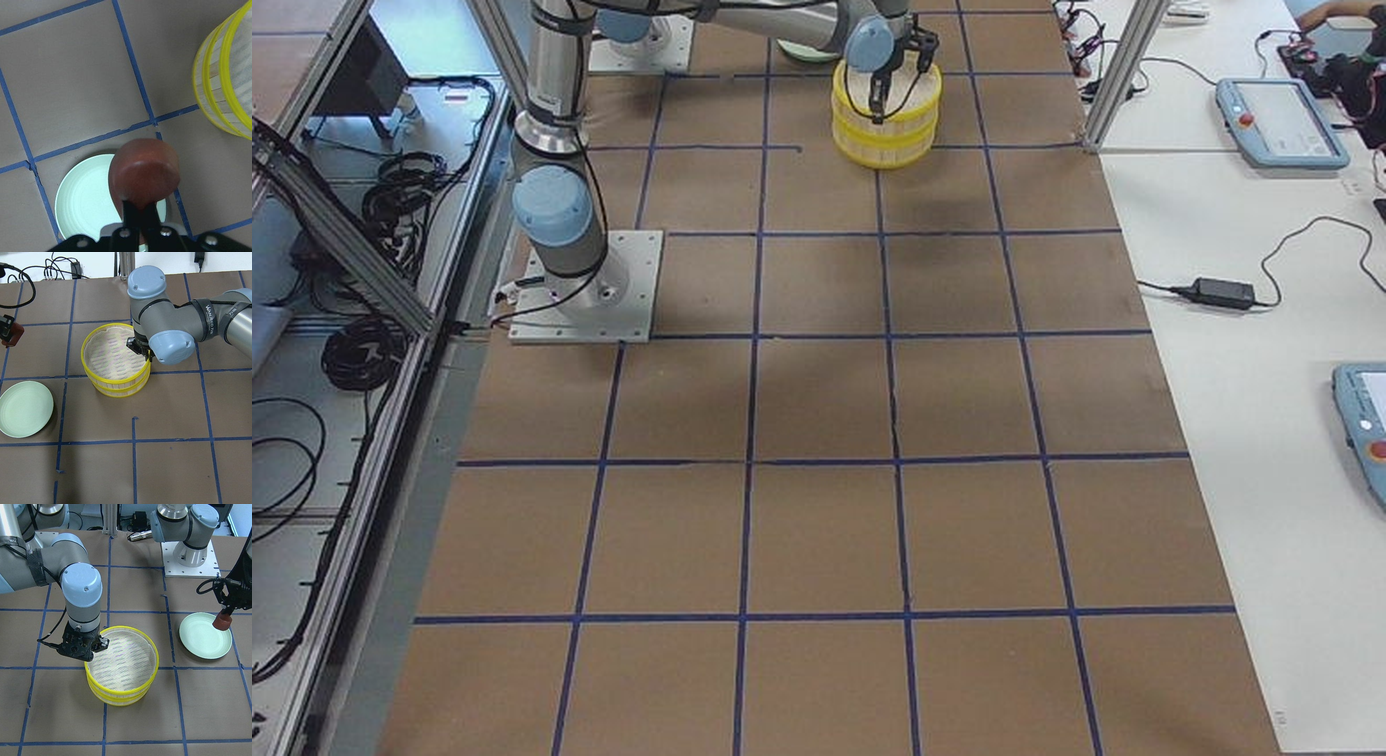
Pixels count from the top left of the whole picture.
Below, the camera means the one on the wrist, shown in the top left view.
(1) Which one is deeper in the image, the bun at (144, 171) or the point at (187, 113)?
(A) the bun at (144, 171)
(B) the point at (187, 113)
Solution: (B)
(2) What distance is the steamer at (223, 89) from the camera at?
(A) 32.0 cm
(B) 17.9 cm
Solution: (A)
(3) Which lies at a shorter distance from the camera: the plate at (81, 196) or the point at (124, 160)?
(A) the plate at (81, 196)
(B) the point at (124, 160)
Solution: (B)
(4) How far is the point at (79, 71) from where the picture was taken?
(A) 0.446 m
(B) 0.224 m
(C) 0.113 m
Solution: (A)
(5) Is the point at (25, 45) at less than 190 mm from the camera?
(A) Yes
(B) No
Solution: (B)
